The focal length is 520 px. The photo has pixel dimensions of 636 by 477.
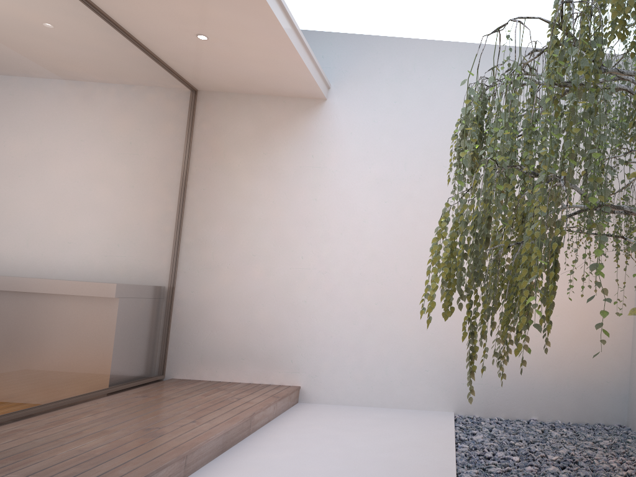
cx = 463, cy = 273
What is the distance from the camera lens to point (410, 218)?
4489 mm

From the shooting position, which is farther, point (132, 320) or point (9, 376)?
point (132, 320)

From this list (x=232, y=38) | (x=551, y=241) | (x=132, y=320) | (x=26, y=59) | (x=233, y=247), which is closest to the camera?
(x=551, y=241)

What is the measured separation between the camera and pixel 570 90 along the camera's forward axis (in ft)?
6.05

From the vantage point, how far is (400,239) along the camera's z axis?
4.48 meters

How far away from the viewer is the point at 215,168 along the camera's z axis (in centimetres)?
447

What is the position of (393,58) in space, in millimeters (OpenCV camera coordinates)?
(-660, -1877, 4557)

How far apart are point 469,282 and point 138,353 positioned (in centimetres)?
332

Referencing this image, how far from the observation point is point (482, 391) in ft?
14.5

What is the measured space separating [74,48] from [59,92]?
30cm

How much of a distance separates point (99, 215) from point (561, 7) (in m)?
3.22

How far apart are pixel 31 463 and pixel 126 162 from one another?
2.21 metres

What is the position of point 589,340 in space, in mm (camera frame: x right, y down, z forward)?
(1081, 568, 4482)

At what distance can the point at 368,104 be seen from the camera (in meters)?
4.53

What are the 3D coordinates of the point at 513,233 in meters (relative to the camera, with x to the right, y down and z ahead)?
(0.21, -0.18, 2.27)

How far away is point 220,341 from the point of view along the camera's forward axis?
173 inches

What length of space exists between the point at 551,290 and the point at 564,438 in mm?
2723

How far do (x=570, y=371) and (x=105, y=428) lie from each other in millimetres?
3278

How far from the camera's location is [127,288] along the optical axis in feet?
12.4

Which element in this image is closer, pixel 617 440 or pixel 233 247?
pixel 617 440

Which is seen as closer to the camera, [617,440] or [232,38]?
[232,38]

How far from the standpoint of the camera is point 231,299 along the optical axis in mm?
4415

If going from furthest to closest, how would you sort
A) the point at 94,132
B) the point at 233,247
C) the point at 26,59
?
the point at 233,247 → the point at 94,132 → the point at 26,59
